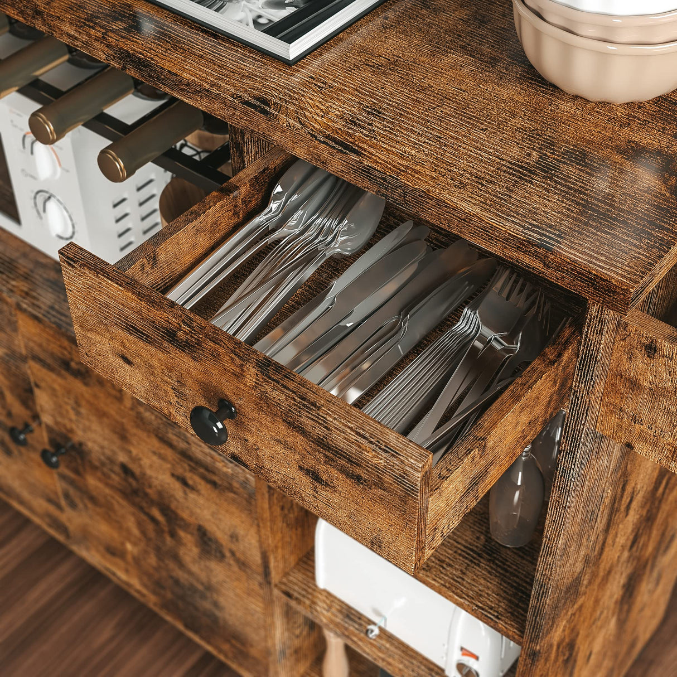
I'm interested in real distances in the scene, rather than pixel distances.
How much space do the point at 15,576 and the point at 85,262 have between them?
94 centimetres

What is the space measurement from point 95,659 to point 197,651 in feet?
0.48

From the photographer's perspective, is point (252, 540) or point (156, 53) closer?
point (156, 53)

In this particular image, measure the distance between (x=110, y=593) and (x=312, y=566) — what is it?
0.49 meters

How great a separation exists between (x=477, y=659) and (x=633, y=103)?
1.85 ft

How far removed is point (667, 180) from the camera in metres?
0.61

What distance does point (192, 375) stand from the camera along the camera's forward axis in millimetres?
630

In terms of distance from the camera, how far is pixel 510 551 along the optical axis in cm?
88

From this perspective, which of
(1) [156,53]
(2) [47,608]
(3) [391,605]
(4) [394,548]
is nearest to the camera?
(4) [394,548]

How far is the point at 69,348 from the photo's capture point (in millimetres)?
1058

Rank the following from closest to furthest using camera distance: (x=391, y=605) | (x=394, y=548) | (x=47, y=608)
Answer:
(x=394, y=548) → (x=391, y=605) → (x=47, y=608)

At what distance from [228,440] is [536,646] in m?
0.36

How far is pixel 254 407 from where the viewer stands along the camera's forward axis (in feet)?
1.98

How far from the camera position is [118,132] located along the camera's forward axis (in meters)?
0.87

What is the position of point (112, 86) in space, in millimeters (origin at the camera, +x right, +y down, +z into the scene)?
(-214, -239, 856)

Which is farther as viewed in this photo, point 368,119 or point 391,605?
point 391,605

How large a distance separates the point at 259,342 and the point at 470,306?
0.57 feet

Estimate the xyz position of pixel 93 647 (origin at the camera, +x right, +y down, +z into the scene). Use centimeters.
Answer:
(-36, 46, 133)

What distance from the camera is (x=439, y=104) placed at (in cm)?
66

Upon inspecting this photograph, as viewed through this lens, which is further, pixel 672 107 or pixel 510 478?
pixel 510 478

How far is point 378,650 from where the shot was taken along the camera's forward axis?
0.99 m

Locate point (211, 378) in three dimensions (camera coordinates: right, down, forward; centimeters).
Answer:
(-9, 3, 62)

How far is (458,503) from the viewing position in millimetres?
599
